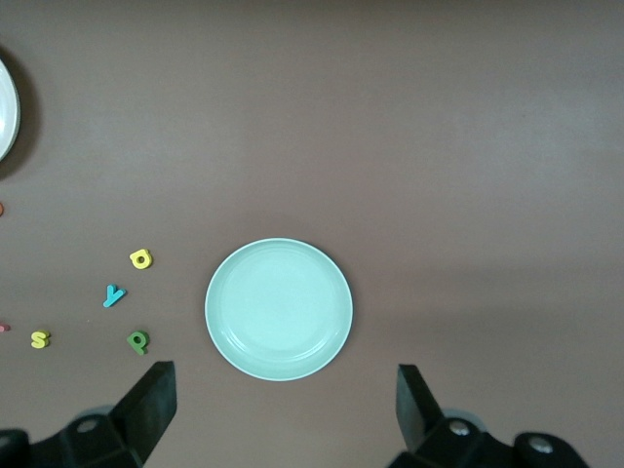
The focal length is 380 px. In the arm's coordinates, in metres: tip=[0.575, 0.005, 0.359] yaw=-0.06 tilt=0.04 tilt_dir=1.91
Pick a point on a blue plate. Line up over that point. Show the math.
Blue plate: pixel (278, 297)
Spot straight below the gripper: (307, 258)
Error right in the image ≈ -0.042 m
Error up in the image ≈ -0.056 m
Image right, in the arm's axes = (cos(yaw), sin(yaw)) = (cos(-0.06), sin(-0.06)) = (0.998, -0.060)
Image up, in the arm's axes = (-sin(yaw), cos(yaw)) = (0.060, 0.998)
Move = error right * image right + error up * image up = -0.042 * (0.998, -0.060) + (-0.056) * (0.060, 0.998) = (-0.045, -0.053) m
Goal = tip + move = (0.575, 0.005) + (-0.045, -0.053) = (0.530, -0.048) m
Length of the move = sqrt((-0.045)^2 + (-0.053)^2) = 0.070 m
Lined up already (within 0.02 m)? 0.070 >= 0.02, so no
